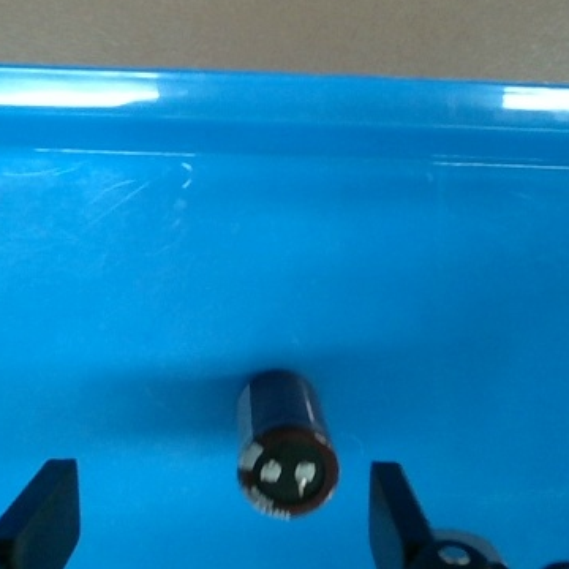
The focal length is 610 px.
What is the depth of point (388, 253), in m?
0.217
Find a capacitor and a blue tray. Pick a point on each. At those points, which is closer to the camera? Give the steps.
Capacitor: at (290, 468), depth ≈ 17.6 cm
Blue tray: at (15, 267), depth ≈ 21.1 cm
Depths: 17.6 < 21.1
Closer: capacitor
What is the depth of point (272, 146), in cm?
20.0
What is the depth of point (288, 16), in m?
0.199
